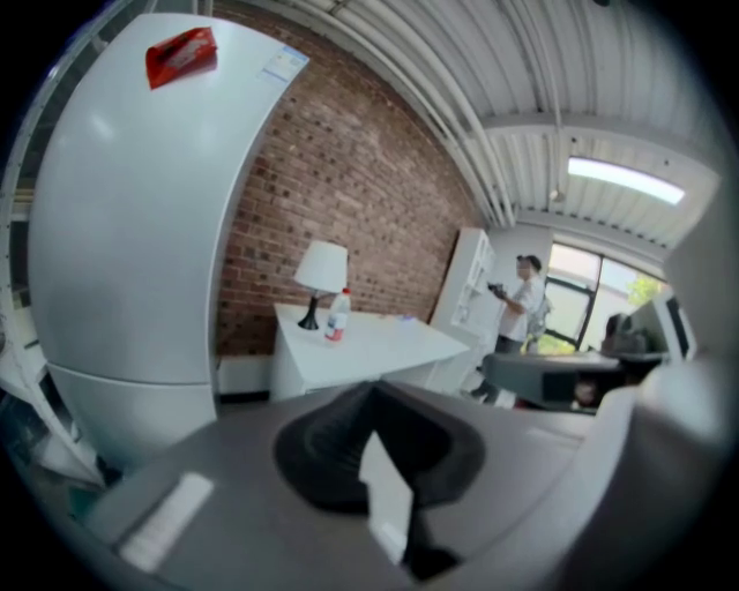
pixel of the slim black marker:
Not found.
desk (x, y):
(370, 346)
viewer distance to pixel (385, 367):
23 inches.
